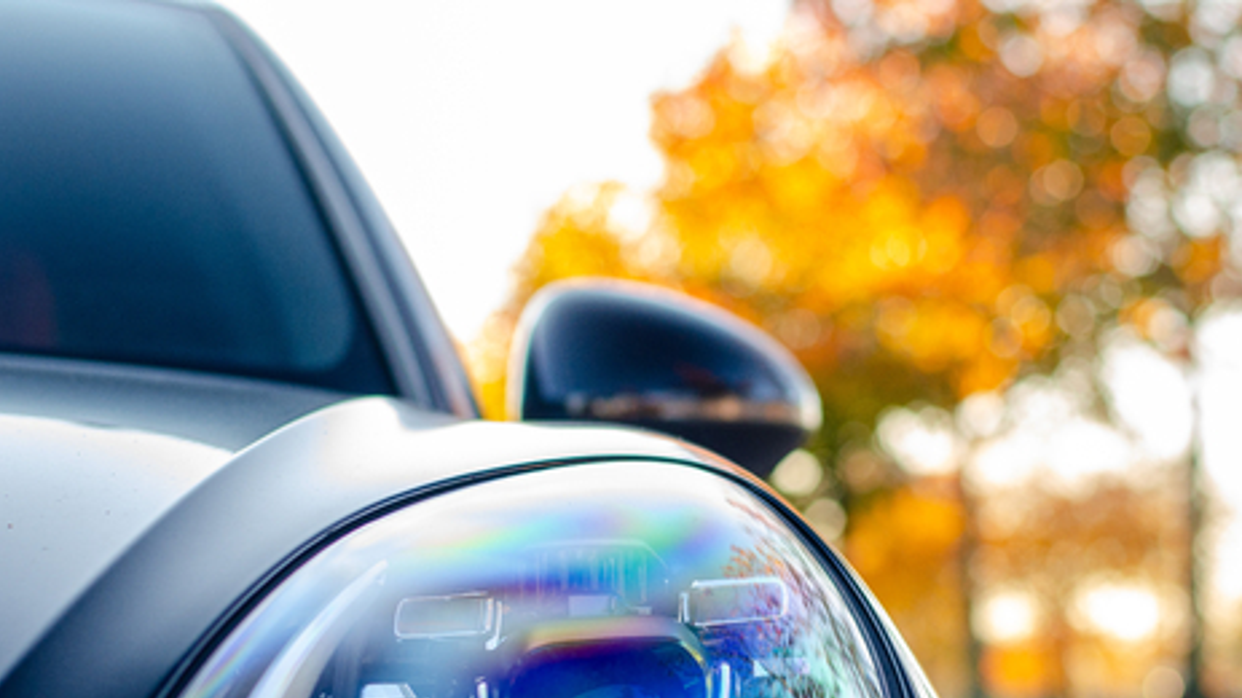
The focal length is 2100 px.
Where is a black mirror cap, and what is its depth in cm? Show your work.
Position in the image: (661, 371)
Opposite edges: (516, 334), (819, 412)
Span in pixels = √((819 - 516)² + (412 - 334)²) = 313 px
Actual span ≈ 22.3 cm
Distance = focal length × actual span / span in pixels = 2100 × 22.3 / 313 = 149.6 cm
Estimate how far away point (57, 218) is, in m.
1.469
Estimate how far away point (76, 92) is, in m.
1.539
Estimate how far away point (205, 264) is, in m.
1.467
